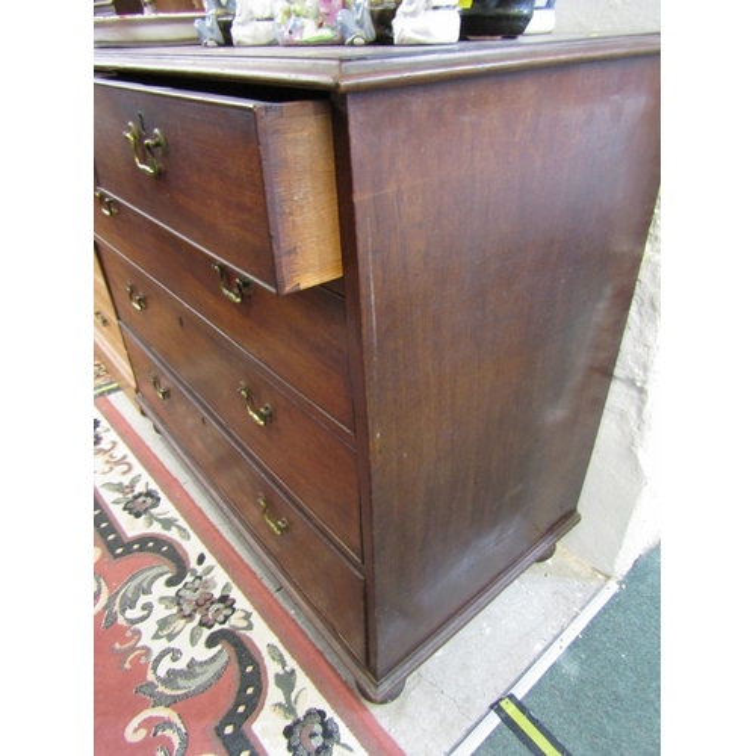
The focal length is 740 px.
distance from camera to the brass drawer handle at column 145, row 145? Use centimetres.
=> About 97.0 cm
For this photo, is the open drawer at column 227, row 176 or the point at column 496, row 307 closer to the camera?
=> The open drawer at column 227, row 176
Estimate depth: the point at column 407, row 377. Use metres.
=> About 0.970 m
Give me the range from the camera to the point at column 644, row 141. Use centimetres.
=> About 108.2 cm
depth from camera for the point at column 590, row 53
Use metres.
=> About 0.911 m
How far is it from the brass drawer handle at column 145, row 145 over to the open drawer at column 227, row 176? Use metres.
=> About 0.212 m
